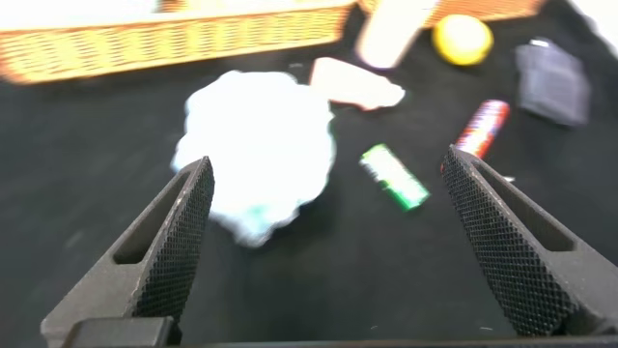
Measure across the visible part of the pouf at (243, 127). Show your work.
Real size ≈ 13.1 cm
Edge pixels: (209, 85), (306, 203)
Size in pixels = √((306 - 209)² + (203 - 85)²) = 153 px
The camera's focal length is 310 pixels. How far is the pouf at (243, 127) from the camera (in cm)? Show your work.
Distance = focal length × real size / size in pixels = 310 × 13.1 / 153 = 26.5 cm
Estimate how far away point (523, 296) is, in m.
0.08
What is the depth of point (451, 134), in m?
0.43
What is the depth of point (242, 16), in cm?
34.8
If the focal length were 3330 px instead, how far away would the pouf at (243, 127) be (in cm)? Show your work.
Distance = focal length × real size / size in pixels = 3330 × 13.1 / 153 = 285.1 cm
